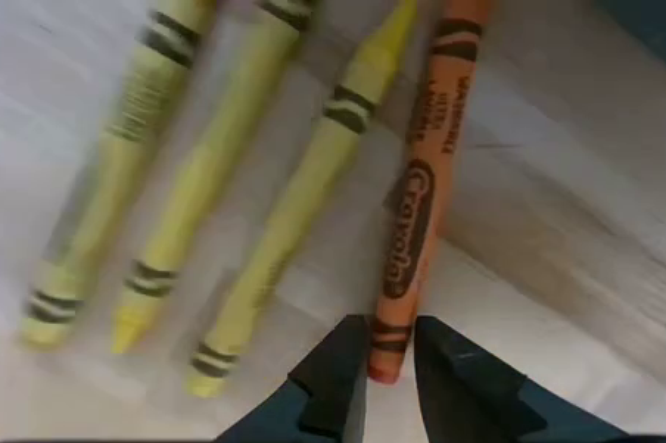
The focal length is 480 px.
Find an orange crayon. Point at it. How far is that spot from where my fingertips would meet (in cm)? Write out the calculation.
Where the fingertips would meet: pixel (400, 343), depth ≈ 10.9 cm
Orange crayon: pixel (413, 220), depth ≈ 10.1 cm
Forward = object depth - fingertip depth = 10.1 - 10.9 = -0.8 cm
Right of the fingertips ≈ 0.2 cm
Down from the fingertips ≈ -2.7 cm
Straight-line distance = sqrt(forward^2 + right^2 + down^2) = sqrt((-0.8)^2 + 0.2^2 + (-2.7)^2) = 2.8 cm
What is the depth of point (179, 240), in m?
0.105
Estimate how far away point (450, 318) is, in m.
0.114
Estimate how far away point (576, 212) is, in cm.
10.7
